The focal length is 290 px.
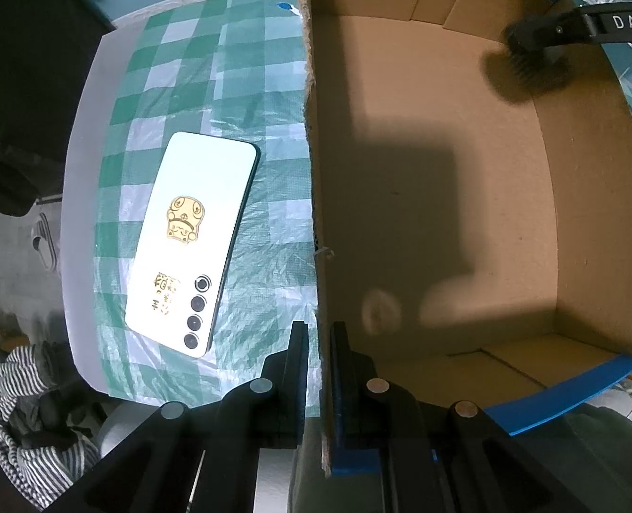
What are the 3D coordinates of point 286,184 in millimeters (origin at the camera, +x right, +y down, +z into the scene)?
(-21, -51, 199)

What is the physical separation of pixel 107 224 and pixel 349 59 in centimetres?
24.4

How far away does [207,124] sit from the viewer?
0.197 meters

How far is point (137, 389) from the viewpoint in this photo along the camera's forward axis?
0.649 feet

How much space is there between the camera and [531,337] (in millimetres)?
195

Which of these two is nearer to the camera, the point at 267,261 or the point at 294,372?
the point at 294,372

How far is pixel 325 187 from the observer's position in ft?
0.641

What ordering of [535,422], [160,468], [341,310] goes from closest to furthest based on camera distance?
[160,468], [535,422], [341,310]

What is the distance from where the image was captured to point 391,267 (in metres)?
0.196

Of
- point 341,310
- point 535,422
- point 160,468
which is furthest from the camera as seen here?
point 341,310

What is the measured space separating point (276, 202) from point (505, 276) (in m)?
0.188

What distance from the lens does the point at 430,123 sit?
0.643 feet

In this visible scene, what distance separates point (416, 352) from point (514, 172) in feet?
0.561

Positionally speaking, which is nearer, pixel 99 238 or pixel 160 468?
pixel 160 468

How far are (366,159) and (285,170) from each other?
0.058 meters

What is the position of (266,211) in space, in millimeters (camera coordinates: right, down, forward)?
(-35, -32, 199)

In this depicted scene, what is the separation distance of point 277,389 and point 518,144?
0.264 metres

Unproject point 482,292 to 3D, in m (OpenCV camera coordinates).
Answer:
(0.130, 0.028, 0.197)

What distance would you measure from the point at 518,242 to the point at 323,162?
0.171 m

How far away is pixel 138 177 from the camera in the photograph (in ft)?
0.646

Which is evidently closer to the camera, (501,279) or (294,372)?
(294,372)

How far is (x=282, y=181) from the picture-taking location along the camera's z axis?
198mm

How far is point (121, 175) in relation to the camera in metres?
0.197
